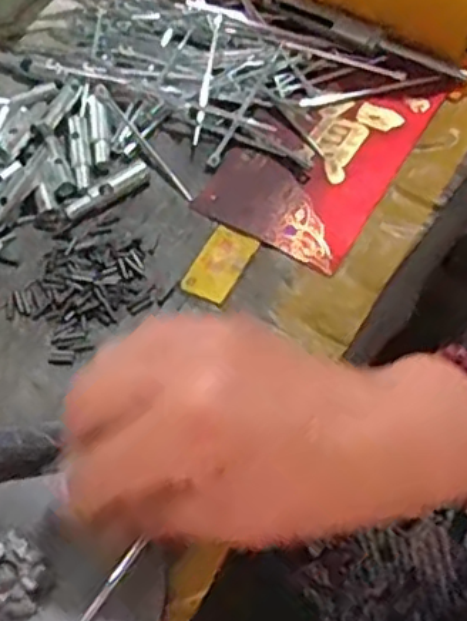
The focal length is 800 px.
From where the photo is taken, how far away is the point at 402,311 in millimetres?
405

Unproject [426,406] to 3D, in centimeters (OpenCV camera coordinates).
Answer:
(7.1, 3.5, 29.8)

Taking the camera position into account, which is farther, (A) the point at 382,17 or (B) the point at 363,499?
(A) the point at 382,17

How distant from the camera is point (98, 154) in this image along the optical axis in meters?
0.442

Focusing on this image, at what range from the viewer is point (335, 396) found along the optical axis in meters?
0.289

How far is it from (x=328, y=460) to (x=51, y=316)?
0.176 meters

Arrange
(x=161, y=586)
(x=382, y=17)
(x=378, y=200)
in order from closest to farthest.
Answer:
(x=161, y=586), (x=378, y=200), (x=382, y=17)

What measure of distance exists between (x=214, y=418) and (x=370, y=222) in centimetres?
18.9

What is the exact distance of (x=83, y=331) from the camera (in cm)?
39.3

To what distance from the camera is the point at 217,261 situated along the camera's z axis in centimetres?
41.3

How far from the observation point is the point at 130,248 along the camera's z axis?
41.6cm

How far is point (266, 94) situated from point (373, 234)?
0.362ft

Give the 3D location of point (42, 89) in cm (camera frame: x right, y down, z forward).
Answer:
(-11.4, -13.2, 46.4)

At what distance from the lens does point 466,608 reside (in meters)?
0.475

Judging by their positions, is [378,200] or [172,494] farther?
[378,200]

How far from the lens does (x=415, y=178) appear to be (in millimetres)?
441

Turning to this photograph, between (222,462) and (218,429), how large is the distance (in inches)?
0.43

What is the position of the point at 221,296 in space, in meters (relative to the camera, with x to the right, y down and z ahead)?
(-0.006, -0.007, 0.401)

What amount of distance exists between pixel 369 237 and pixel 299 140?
0.073m

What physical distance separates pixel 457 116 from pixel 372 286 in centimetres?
13.2

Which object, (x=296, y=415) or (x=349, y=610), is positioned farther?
(x=349, y=610)

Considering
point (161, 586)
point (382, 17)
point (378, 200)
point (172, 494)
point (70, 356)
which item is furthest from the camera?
point (382, 17)

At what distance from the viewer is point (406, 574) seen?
48.5cm
